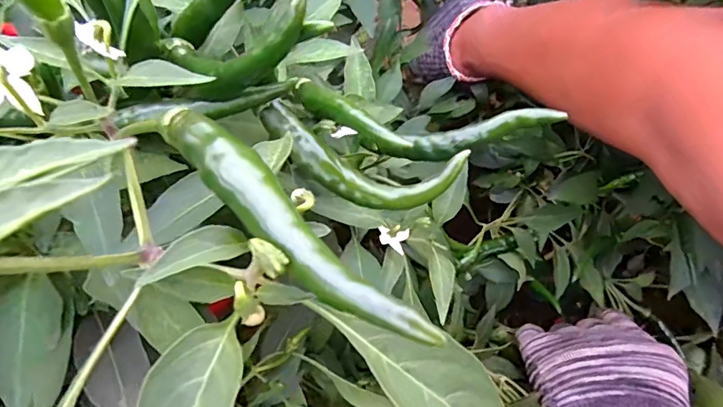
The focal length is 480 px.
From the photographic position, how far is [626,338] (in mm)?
291

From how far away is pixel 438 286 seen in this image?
0.17 metres

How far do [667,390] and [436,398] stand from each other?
0.25 m

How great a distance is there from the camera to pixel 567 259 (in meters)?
0.34

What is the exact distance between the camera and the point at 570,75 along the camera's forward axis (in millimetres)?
266

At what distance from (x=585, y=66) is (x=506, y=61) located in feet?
0.26

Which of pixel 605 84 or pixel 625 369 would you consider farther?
pixel 625 369

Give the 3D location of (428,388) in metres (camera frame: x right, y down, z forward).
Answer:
(0.011, 0.031, 0.082)

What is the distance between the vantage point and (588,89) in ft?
0.83

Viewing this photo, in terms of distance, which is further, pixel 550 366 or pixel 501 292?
pixel 501 292

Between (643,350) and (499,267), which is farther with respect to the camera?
(499,267)

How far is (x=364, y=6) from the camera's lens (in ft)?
1.14

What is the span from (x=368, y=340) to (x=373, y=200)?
7.1 cm

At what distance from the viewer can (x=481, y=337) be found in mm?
321

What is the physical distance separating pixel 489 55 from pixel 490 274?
0.509ft

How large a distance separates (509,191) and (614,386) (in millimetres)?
170

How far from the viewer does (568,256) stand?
1.112ft

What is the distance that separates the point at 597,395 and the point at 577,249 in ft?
0.35

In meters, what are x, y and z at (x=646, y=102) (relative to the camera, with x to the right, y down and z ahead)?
(0.130, -0.046, 0.219)

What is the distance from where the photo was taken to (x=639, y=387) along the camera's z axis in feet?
0.87

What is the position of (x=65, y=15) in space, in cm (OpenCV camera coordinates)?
(-5.7, -3.6, 9.3)

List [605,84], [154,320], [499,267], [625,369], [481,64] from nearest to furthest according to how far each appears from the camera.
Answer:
[154,320]
[605,84]
[625,369]
[499,267]
[481,64]

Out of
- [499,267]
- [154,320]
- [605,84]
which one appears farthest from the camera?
[499,267]
